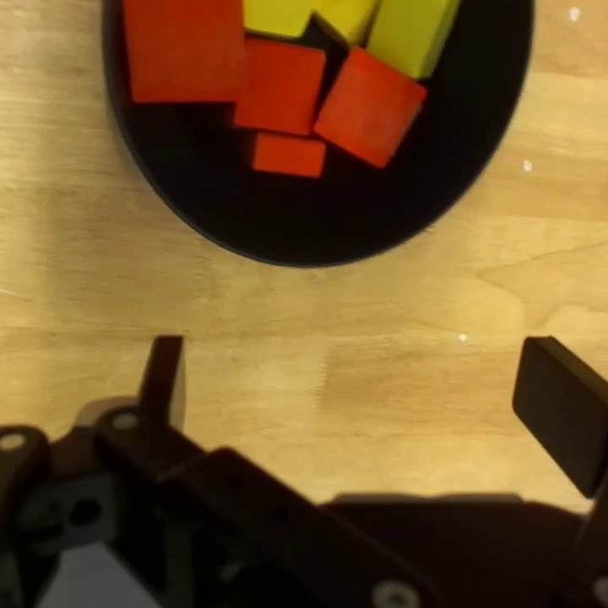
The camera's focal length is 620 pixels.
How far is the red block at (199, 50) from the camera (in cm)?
24.4
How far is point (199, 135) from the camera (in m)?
0.290
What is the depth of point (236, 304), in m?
0.343
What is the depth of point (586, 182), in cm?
35.9
